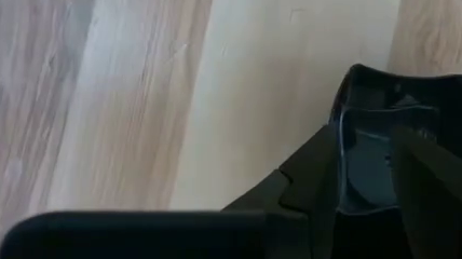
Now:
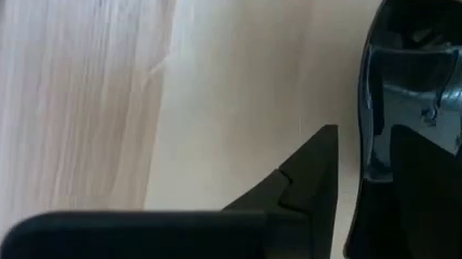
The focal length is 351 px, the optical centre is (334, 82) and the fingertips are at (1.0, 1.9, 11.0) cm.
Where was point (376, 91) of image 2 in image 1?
[346, 141]
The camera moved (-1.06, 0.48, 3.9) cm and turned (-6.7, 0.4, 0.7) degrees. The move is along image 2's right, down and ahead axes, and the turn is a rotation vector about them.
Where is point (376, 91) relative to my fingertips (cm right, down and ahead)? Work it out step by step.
Same point in image 1: (346, 141)
Lens distortion: small
With the camera's turn undone = (346, 141) rotated by (6.7, -0.4, -0.7) degrees = (344, 99)
Shift in x = 344 − 376 = -32 px
Pixels from centre = 344 − 334 = 10 px
Depth = (focal length × move right − pixels from centre × move ahead) / shift = (351 × (-1.06) − 10 × 3.9) / (-32) = (-372.06 − 39) / (-32) = -411.06 / (-32) = 12.8 cm
Right of the camera = (x − centre x) × depth / focal length = (376 − 334) × 12.8 / 351 = 1.5 cm
Down from the camera = (y − centre y) × depth / focal length = (91 − 82) × 12.8 / 351 = 0.3 cm
Offset = (right, down, depth) − fingertips = (1.5, 0.3, 12.8) − (1.0, 1.9, 11.0) = (0.5, -1.6, 1.8) cm
Between the fingers? no
